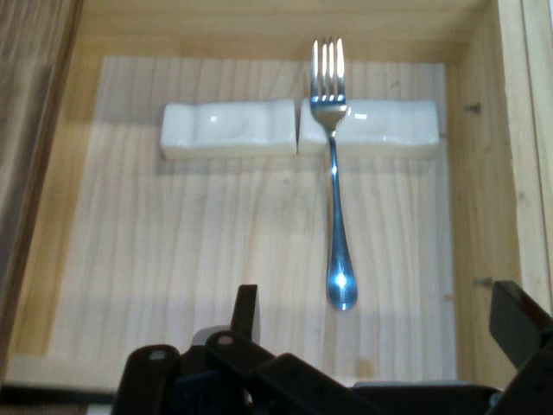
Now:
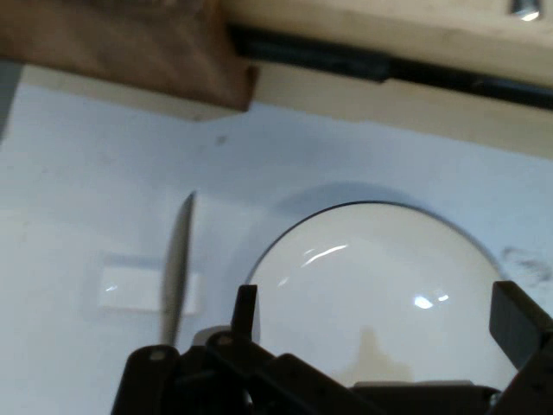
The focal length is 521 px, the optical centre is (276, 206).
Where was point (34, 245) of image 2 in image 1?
out of view
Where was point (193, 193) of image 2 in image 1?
out of view
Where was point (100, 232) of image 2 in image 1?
out of view
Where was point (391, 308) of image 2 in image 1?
out of view
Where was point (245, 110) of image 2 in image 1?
out of view
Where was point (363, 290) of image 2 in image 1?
out of view
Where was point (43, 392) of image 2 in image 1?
out of view
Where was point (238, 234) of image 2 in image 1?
out of view
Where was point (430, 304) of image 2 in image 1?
out of view
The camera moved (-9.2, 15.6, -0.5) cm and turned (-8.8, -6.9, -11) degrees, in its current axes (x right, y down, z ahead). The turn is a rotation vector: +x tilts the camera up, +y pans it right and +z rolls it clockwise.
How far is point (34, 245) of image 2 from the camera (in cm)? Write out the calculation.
Same point in image 1: out of view, so can't triangulate
Depth by eye ≈ 41.2 cm
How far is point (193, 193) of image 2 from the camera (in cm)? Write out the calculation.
Same point in image 1: out of view, so can't triangulate
Depth by eye ≈ 40.6 cm
